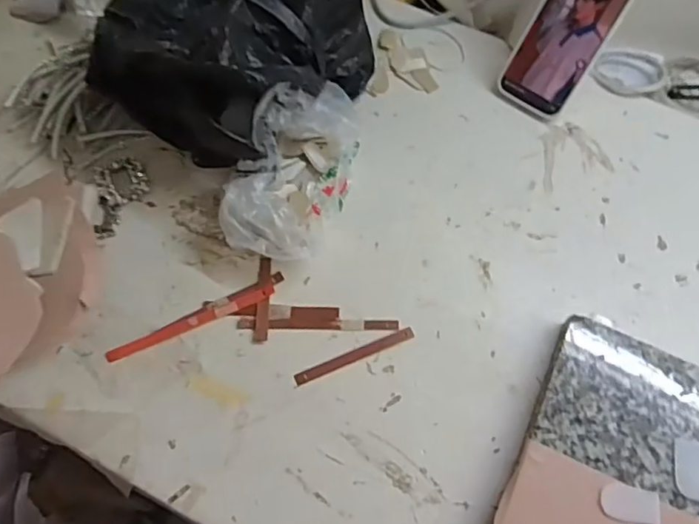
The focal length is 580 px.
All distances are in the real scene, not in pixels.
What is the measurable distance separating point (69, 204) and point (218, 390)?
0.22m

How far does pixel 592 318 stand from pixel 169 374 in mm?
375

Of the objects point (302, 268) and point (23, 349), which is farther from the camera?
point (302, 268)

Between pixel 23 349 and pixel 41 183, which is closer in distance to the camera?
pixel 23 349

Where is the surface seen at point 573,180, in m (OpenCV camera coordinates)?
(0.236, -0.085, 0.595)

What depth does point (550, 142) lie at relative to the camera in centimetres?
61.8

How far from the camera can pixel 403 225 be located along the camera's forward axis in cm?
56.1

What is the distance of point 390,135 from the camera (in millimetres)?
613

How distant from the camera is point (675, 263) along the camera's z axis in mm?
550

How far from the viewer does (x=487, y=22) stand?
0.74 metres

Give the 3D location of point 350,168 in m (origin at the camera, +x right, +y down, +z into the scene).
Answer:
(0.002, -0.095, 0.583)

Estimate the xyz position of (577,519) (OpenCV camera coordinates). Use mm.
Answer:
(167, 189, 414)

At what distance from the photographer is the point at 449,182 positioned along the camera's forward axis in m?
0.59

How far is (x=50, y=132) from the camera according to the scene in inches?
23.01

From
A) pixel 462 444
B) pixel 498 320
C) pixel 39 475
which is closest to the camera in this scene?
pixel 462 444

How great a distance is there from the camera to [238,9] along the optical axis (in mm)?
497

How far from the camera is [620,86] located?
0.69m

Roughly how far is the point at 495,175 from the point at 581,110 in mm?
143

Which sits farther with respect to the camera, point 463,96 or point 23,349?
point 463,96

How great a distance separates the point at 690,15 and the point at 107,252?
0.70m

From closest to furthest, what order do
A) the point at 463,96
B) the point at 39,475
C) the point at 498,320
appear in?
the point at 498,320
the point at 463,96
the point at 39,475

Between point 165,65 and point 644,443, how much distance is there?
1.620 ft

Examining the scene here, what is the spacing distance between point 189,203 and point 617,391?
1.391 feet
